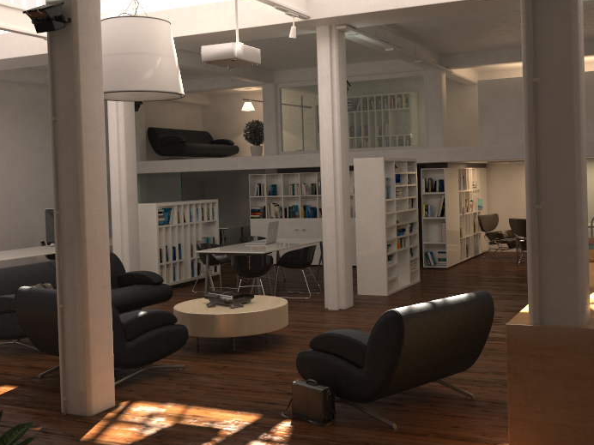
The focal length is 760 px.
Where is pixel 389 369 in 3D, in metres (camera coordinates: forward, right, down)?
(6.87, 0.83, 1.32)

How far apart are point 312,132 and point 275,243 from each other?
5.07 m

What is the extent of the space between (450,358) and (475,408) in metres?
0.58

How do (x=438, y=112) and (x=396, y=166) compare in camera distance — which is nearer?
(x=396, y=166)

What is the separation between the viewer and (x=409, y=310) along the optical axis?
6.86 meters

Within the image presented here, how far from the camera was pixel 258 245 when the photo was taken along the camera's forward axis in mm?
16192

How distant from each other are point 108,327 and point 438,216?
12.0 metres

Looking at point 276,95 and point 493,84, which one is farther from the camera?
point 276,95

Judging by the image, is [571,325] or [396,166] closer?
[571,325]

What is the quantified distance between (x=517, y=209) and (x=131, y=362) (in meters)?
15.7

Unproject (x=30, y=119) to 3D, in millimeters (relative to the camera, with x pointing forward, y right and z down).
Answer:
(20004, -6896, -2678)

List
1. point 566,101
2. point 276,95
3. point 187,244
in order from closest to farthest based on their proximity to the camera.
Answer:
point 566,101, point 187,244, point 276,95

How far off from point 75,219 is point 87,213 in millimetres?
133

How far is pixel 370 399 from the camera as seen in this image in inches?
279

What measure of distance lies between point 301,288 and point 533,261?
10.8 metres

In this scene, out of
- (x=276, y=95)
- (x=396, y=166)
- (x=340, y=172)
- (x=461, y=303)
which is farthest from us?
(x=276, y=95)

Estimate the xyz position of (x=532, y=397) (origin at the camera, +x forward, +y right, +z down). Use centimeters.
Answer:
(573, 178, 132)

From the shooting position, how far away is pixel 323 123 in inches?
525

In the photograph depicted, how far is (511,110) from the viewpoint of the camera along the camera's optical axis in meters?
18.6

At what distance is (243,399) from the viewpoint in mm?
8190

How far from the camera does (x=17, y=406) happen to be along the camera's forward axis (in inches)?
327

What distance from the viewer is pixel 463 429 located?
273 inches

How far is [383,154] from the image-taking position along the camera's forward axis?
1871cm
